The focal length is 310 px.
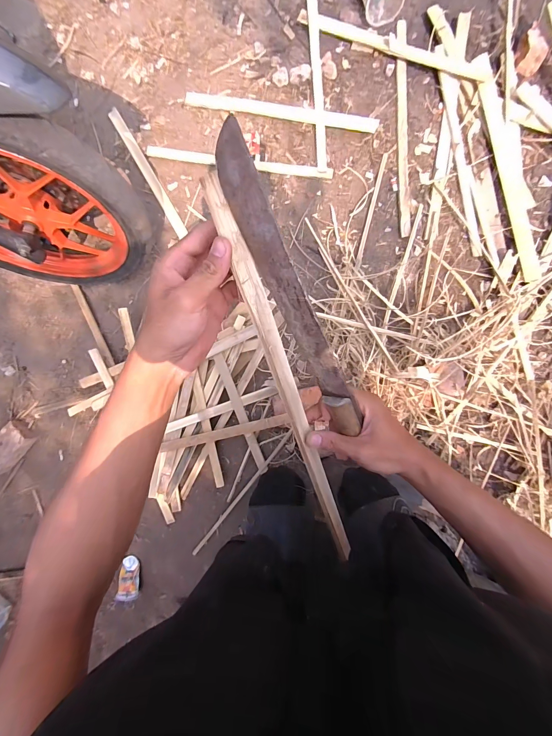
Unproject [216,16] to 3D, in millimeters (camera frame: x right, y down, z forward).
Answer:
(-163, -971, 852)

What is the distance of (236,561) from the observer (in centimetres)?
35.5

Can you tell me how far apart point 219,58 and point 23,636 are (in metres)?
1.23

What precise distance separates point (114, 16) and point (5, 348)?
1.02 m

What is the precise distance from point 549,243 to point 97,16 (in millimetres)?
1379

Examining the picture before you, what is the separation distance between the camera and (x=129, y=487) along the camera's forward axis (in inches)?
11.67

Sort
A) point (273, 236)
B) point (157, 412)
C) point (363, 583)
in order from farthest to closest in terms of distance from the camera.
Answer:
point (363, 583) > point (157, 412) > point (273, 236)

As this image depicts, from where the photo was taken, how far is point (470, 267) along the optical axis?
755 mm

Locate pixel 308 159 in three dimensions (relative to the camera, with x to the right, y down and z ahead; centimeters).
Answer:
(8.5, -54.9, 81.5)

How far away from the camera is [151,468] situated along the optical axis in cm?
32.0

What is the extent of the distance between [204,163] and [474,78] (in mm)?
692

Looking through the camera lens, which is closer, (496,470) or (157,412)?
(157,412)

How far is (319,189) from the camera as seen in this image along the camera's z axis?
812mm

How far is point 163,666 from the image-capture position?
0.30 metres

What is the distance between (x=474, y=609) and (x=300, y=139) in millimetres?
1023

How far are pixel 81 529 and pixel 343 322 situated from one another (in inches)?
25.70

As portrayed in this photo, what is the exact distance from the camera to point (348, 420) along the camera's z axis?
0.35 meters

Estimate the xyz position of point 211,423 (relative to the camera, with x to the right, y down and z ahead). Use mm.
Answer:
(-175, 151, 846)

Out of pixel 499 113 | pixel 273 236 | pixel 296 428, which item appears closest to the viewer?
pixel 273 236

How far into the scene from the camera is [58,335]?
947 millimetres

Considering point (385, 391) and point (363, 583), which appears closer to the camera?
point (363, 583)

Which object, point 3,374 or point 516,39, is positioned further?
point 3,374

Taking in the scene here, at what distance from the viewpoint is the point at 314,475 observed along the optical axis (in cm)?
39.7
